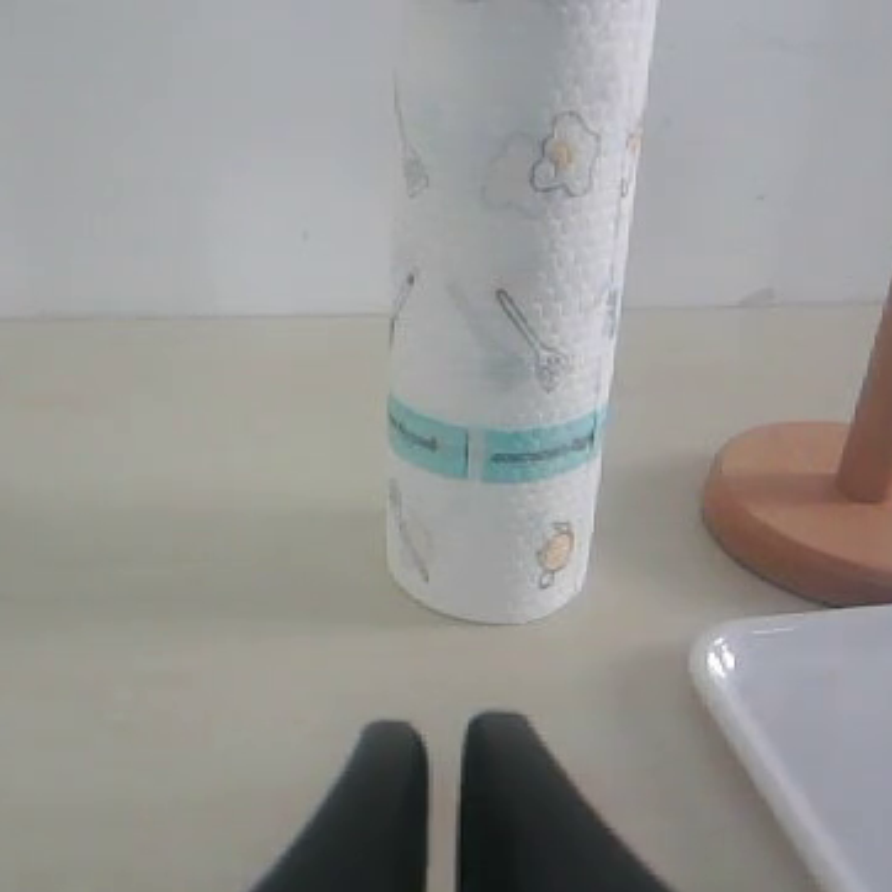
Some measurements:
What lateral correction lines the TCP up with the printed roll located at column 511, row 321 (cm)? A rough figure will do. Right by 2 cm.
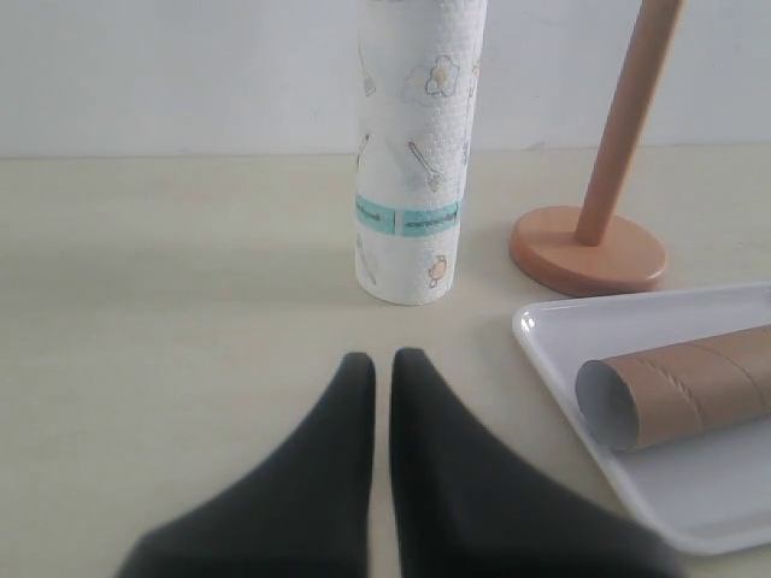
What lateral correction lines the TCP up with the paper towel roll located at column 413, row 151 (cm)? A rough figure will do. Right by 2 cm.
